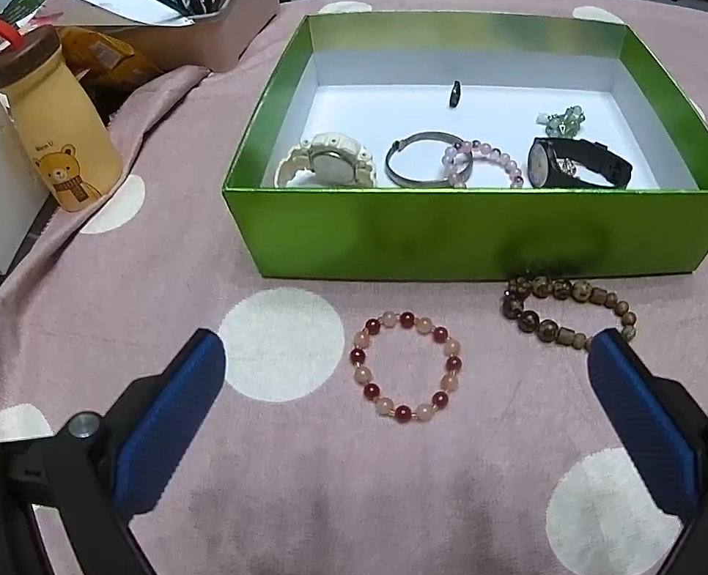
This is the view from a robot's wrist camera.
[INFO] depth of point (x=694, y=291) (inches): 8.7
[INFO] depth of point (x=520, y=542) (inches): 6.7
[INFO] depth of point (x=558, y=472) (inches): 7.3
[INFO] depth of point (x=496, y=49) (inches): 12.4
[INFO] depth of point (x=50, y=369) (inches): 9.4
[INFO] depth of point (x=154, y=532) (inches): 7.4
